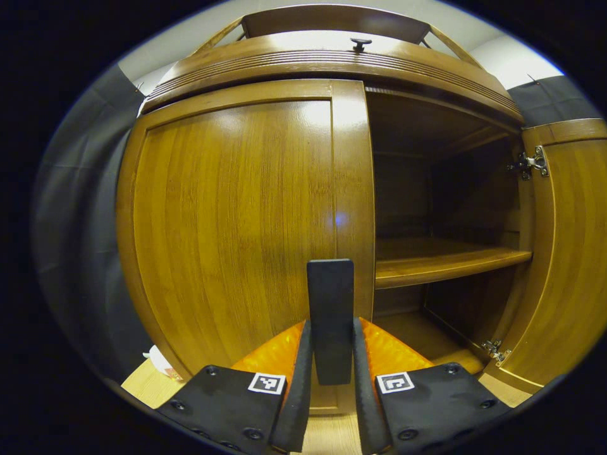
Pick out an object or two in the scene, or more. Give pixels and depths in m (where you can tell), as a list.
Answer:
- wooden shoe cabinet (332, 57)
- shelf (446, 263): 0.205 m
- small knob (360, 45)

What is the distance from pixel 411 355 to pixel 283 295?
11.3 centimetres

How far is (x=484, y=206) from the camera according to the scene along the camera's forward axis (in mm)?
255

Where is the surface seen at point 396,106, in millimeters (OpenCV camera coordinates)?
(105, -167, 183)

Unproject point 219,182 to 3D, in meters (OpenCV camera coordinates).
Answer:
(-0.072, -0.042, 0.158)

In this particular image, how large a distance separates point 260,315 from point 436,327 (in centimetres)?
45.4

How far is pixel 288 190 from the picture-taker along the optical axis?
157 mm

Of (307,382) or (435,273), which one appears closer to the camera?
(307,382)

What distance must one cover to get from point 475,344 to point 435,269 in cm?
28.1

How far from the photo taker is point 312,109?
0.489 feet

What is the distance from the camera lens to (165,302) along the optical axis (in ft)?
0.554

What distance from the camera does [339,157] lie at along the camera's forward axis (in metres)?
0.153

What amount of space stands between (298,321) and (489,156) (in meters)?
0.407

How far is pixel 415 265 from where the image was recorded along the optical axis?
212 millimetres

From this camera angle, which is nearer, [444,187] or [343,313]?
[343,313]

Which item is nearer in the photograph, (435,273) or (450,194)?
(435,273)

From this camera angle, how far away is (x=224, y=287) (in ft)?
0.535

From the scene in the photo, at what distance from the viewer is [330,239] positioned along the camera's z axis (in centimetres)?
15.9
